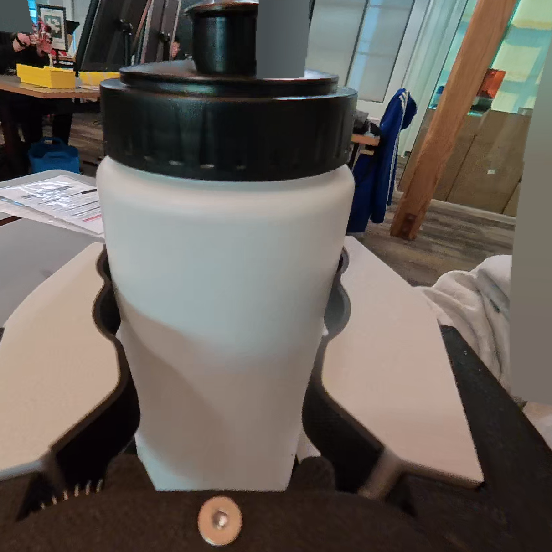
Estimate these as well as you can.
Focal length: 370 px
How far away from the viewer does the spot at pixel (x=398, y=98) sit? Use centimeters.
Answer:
I'd estimate 199.6 centimeters.
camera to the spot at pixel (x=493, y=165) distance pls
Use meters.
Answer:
Depth: 4.116 meters.
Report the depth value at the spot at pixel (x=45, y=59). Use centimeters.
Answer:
It's roughly 249.1 centimeters from the lens.
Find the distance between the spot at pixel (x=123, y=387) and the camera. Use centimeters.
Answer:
Approximately 7.0 centimeters.
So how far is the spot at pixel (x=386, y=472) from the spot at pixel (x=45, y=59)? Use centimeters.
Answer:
It's about 342.1 centimeters.
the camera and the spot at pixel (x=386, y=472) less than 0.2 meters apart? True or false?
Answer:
true
